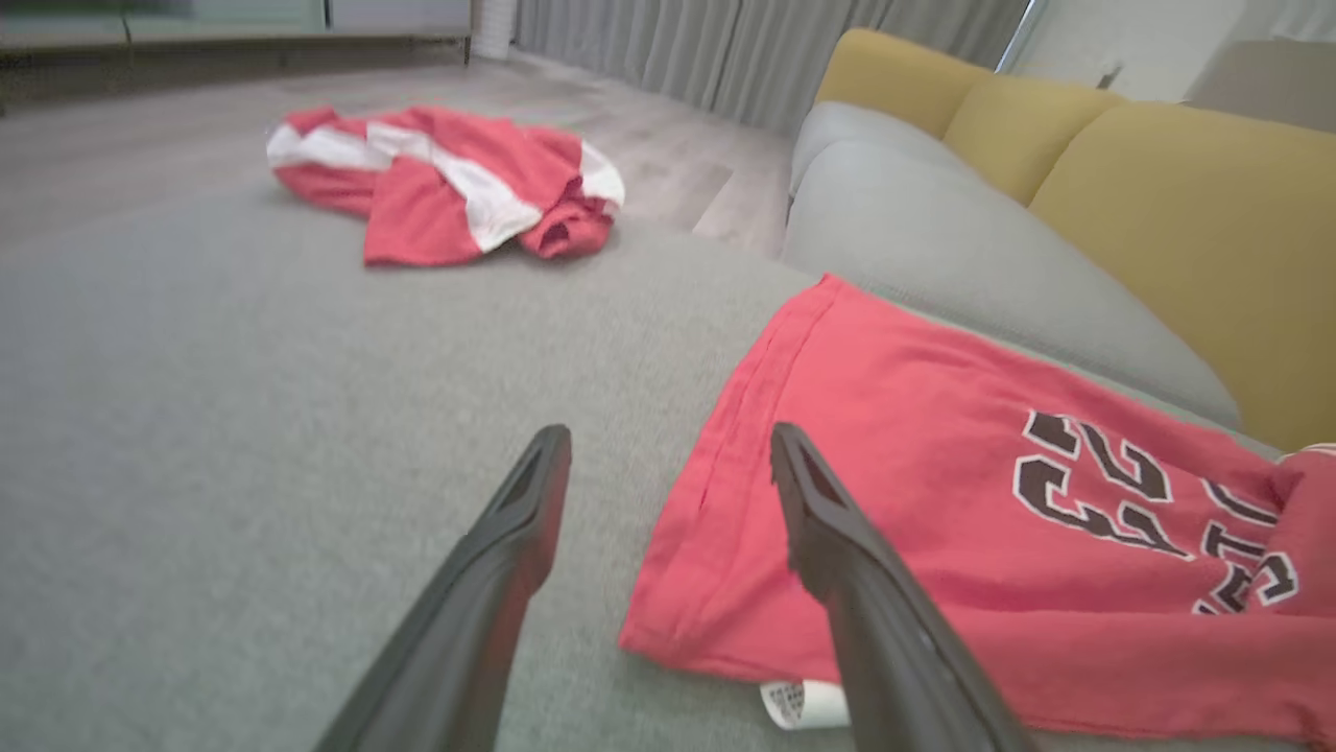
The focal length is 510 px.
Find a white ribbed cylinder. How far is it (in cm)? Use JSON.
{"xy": [498, 34], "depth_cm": 275.4}
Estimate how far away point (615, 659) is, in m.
0.150
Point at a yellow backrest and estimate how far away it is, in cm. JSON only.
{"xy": [1185, 191], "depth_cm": 86.6}
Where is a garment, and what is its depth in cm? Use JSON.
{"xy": [461, 181], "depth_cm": 29.6}
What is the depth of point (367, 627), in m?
0.142
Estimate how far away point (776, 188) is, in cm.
217.9
